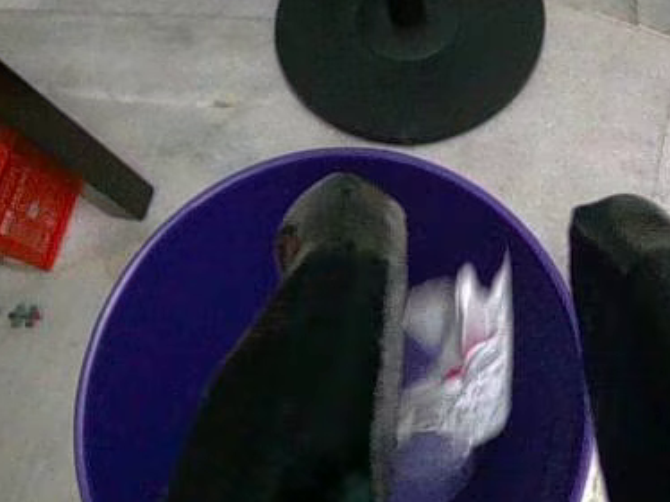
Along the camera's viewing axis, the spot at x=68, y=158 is 65.5 cm out.
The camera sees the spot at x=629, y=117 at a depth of 70.5 cm.
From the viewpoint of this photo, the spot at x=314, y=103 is 76.5 cm away.
